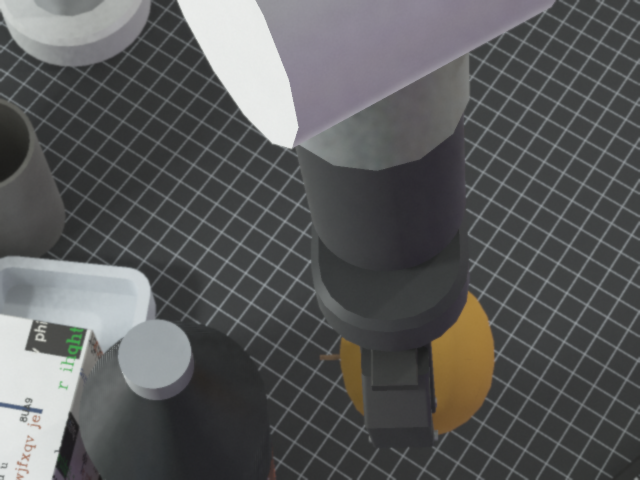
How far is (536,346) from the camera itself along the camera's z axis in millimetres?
867

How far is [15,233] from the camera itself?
2.784 ft

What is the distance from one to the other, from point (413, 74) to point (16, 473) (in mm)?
373

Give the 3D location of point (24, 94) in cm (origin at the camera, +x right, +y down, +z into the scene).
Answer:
(-21.5, -10.6, 94.5)

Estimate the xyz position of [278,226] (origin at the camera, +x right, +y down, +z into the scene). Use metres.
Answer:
(-0.029, -0.009, 0.902)

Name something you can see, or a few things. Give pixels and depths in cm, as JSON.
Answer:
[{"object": "bottle", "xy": [176, 407], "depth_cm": 55.4}]

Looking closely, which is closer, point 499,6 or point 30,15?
point 499,6

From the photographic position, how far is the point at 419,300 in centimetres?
47.9

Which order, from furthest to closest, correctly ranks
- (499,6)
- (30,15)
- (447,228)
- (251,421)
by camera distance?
(30,15), (251,421), (447,228), (499,6)

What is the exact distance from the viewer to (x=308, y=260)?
892 millimetres

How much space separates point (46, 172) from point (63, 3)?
14.5cm

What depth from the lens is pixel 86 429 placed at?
596mm

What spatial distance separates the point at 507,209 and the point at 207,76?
23.9cm

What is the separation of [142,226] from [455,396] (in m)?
0.370

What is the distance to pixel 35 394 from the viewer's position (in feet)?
2.182

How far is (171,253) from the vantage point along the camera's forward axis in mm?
894

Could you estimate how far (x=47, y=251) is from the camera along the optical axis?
89.4 cm

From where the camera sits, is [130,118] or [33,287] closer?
[33,287]
